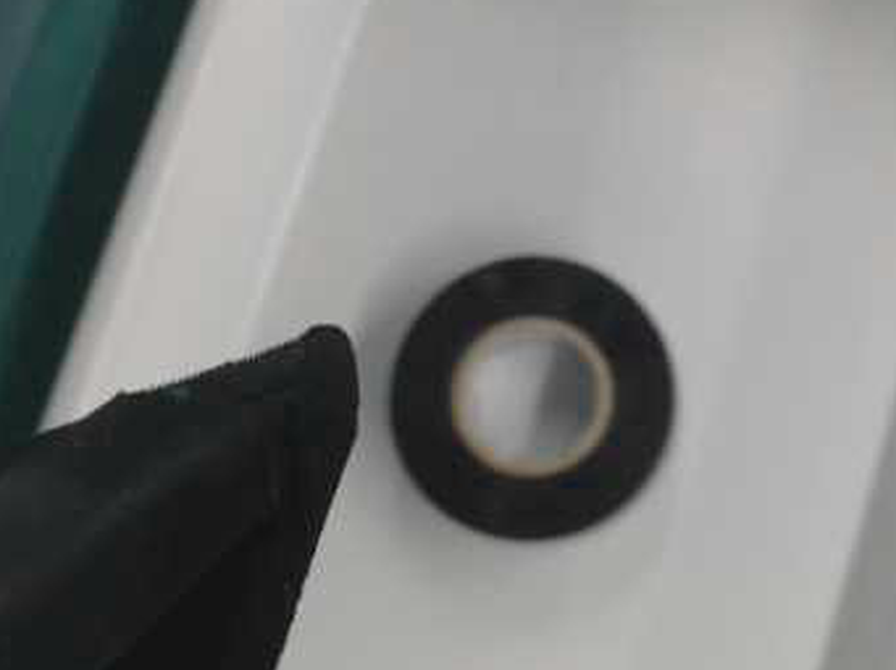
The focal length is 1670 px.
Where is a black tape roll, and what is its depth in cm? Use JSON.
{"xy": [500, 503], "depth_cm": 38.8}
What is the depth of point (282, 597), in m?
0.14
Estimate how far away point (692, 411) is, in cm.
41.0
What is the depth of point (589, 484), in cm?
38.8
